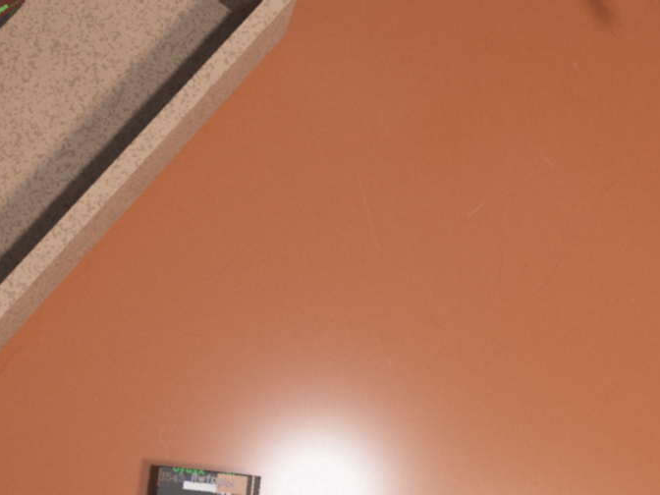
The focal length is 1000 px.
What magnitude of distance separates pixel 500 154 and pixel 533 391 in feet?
0.60

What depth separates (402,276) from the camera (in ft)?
2.44

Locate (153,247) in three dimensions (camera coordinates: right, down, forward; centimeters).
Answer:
(-12.7, 0.0, 71.3)

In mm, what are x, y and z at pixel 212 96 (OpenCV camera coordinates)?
(-82, -106, 697)

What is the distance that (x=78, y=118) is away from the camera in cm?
72.0

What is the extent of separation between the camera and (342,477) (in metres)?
0.70

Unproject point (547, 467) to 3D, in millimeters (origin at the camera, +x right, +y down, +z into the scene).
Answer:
(159, 161, 734)

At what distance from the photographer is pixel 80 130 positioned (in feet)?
2.36

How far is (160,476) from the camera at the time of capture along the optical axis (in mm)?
658

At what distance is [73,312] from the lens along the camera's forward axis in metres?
0.69

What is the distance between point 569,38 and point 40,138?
42.7 centimetres

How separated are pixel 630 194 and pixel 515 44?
5.94 inches

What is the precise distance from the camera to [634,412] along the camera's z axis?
0.76m

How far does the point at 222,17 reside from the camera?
76.0 centimetres

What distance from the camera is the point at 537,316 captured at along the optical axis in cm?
75.9
